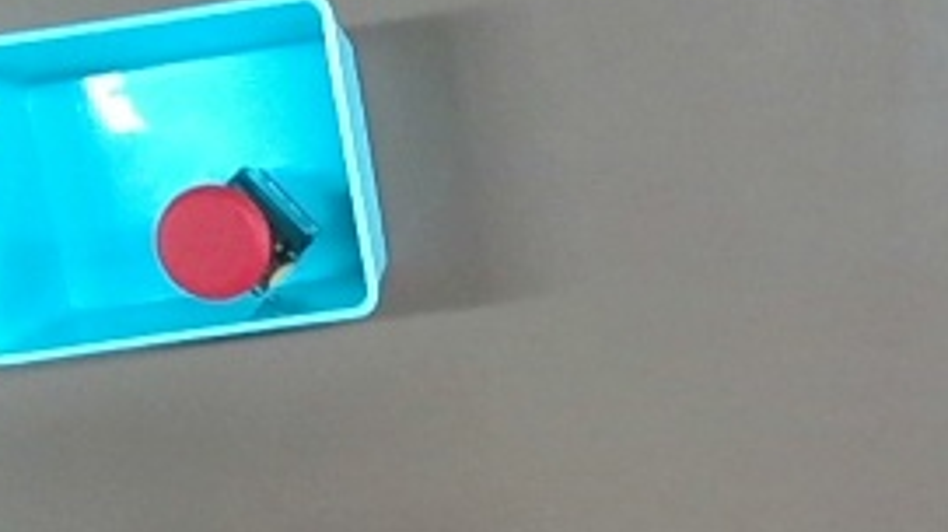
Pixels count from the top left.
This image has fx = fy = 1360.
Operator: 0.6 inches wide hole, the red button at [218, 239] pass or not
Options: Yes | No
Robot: No
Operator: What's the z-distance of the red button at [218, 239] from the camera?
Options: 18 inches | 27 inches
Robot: 18 inches
